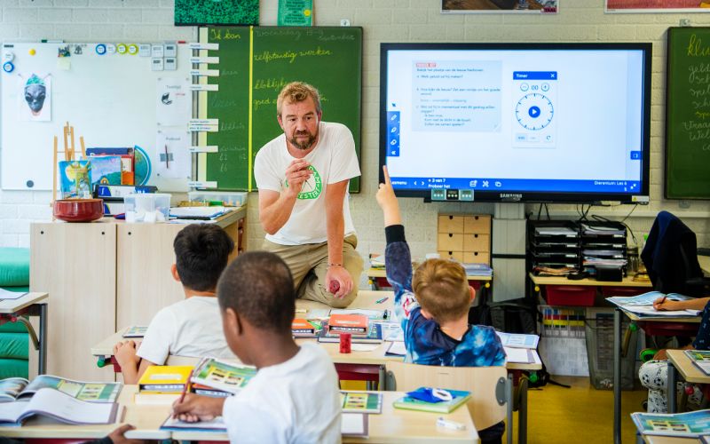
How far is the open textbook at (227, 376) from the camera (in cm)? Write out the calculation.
Endpoints: (194, 369), (249, 381)
True size ≈ 14.3 cm
Size in pixels = √((249 - 194)² + (381 - 369)²) = 56 px
Focal length ≈ 840 px
Depth = focal length × true size / size in pixels = 840 × 14.3 / 56 = 214.5 cm
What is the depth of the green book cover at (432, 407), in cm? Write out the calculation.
Endpoints: (396, 399), (467, 401)
True size ≈ 18.0 cm
Size in pixels = √((467 - 396)² + (401 - 399)²) = 71 px
Depth = focal length × true size / size in pixels = 840 × 18.0 / 71 = 213.0 cm
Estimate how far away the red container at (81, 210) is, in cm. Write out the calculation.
Endpoints: (52, 210), (103, 210)
True size ≈ 26.6 cm
Size in pixels = 103 - 52 = 51 px
Depth = focal length × true size / size in pixels = 840 × 26.6 / 51 = 438.1 cm
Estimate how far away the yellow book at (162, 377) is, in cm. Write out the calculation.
Endpoints: (139, 378), (188, 378)
True size ≈ 13.3 cm
Size in pixels = 188 - 139 = 49 px
Depth = focal length × true size / size in pixels = 840 × 13.3 / 49 = 228.0 cm
